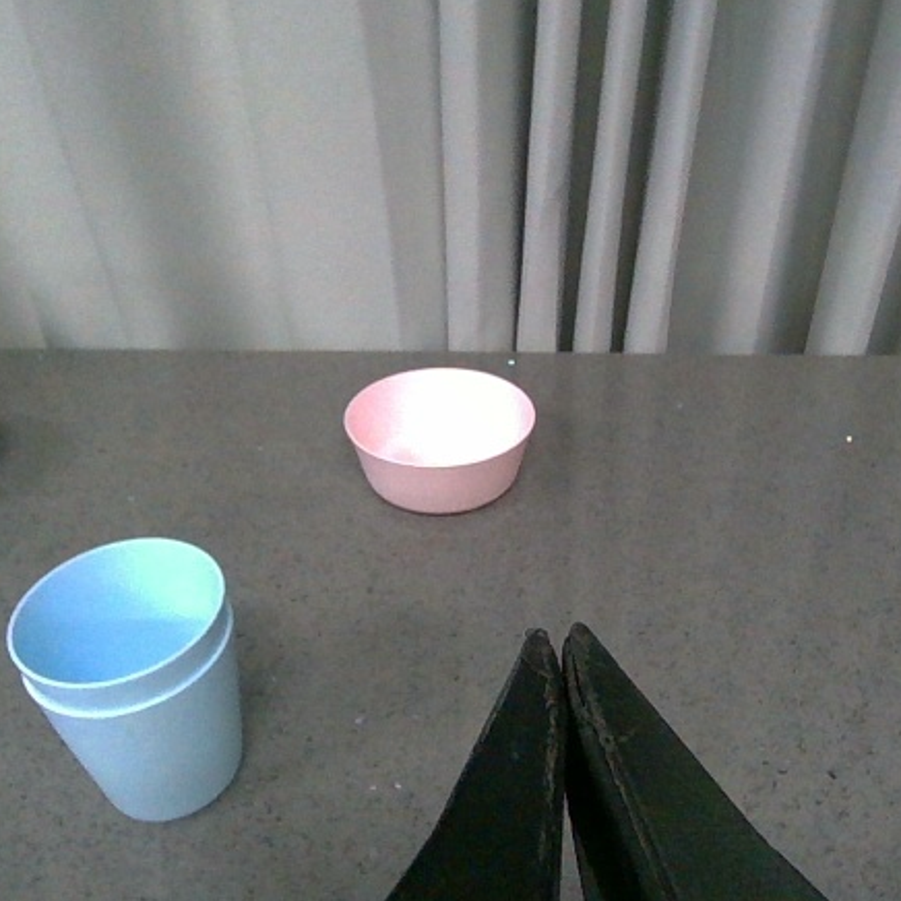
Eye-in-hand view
How long is the cup near (120, 639) in reality? Reply in plain English. Answer: End to end, the cup near (120, 639) spans about 111 millimeters.
Depth to the cup near (120, 639), please. Reply in plain English. Answer: The cup near (120, 639) has a depth from the camera of 341 millimeters.
